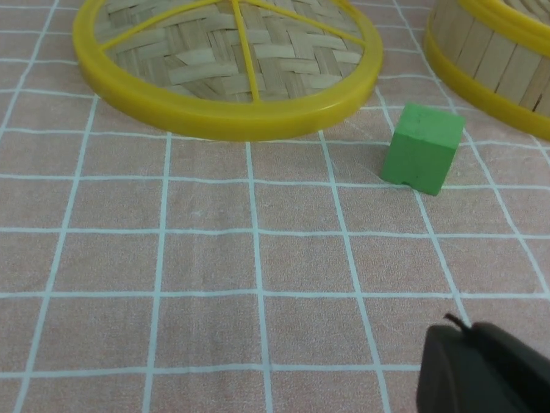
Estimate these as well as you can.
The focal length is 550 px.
Suppose a gust pushed the green cube seen at (422, 147) leftward in the camera's view. Would that bring it nearer to the lid side to side?
A. no
B. yes
B.
Moving the green cube seen at (422, 147) only sideways to close the gap with the lid, does it go right or left?
A. right
B. left
B.
